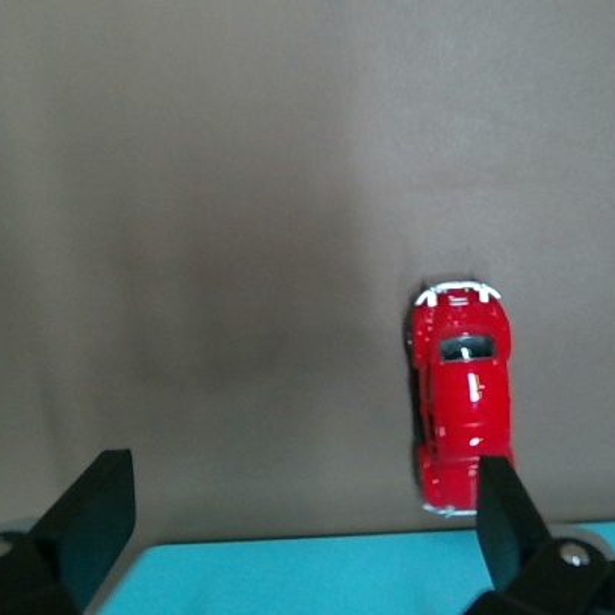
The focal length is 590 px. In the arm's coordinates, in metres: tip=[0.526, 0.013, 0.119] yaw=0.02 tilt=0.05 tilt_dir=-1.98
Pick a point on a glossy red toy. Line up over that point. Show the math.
Glossy red toy: pixel (458, 336)
Spot straight below the gripper: (329, 340)
Offset right in the image ≈ 0.058 m
Offset up in the image ≈ 0.008 m
Image right, in the arm's axes = (cos(yaw), sin(yaw)) = (cos(0.02), sin(0.02)) = (1.000, 0.020)
Image up, in the arm's axes = (-sin(yaw), cos(yaw)) = (-0.020, 1.000)
Move = offset right × image right + offset up × image up = 0.058 × (1.000, 0.020) + 0.008 × (-0.020, 1.000) = (0.058, 0.009) m
Goal = tip + move = (0.526, 0.013) + (0.058, 0.009) = (0.584, 0.022) m
Length of the move = √(0.058² + 0.009²) = 0.059 m
Already lined up (within 0.02 m)? 0.059 ≥ 0.02, so no
